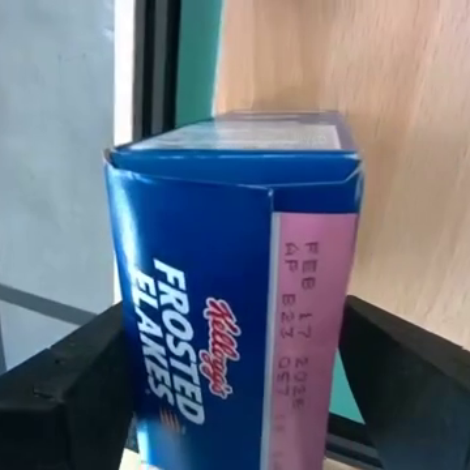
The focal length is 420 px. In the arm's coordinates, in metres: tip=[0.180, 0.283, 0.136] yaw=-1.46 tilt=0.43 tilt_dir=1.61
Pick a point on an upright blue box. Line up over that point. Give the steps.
Upright blue box: pixel (227, 274)
Spot straight below the gripper: (243, 312)
Gap right in the image ≈ 0.010 m, ignoring height (the point only appears left of the landing spot because of the viewpoint)
Gap up in the image ≈ 0.025 m
Image right, in the arm's axes = (cos(yaw), sin(yaw)) = (cos(-1.46), sin(-1.46)) = (0.111, -0.994)
Image up, in the arm's axes = (-sin(yaw), cos(yaw)) = (0.994, 0.111)
Move = gap right × image right + gap up × image up = 0.010 × (0.111, -0.994) + 0.025 × (0.994, 0.111) = (0.026, -0.007) m
New position = tip + move = (0.180, 0.283) + (0.026, -0.007) = (0.206, 0.276) m
Distance to move = √(0.026² + (-0.007)²) = 0.027 m
Lined up to begin with (within 0.02 m)? 0.027 ≥ 0.02, so no
